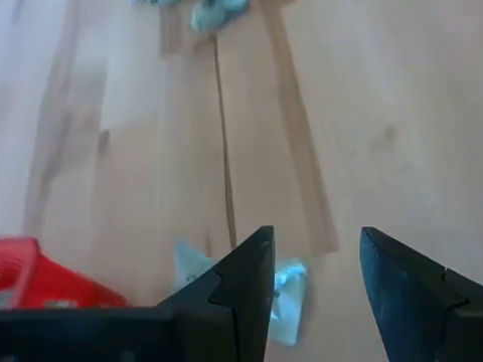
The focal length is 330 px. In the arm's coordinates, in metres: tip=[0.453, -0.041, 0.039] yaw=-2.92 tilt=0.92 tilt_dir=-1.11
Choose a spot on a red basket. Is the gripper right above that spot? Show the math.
Red basket: at (7, 264)
Where the gripper would land: (332, 260)
Error right in the picture ≈ -0.109 m
Error up in the picture ≈ -0.005 m
Picture right, in the arm's axes = (cos(yaw), sin(yaw)) = (cos(-2.92), sin(-2.92)) = (-0.976, -0.220)
Picture up, in the arm's axes = (-sin(yaw), cos(yaw)) = (0.220, -0.976)
Move = error right * picture right + error up * picture up = -0.109 * (-0.976, -0.220) + (-0.005) * (0.220, -0.976) = (0.105, 0.029) m
Target = tip + move = (0.453, -0.041) + (0.105, 0.029) = (0.558, -0.012) m
Length of the move = sqrt(0.105^2 + 0.029^2) = 0.109 m
Lined up (within 0.02 m)? 0.109 >= 0.02, so no
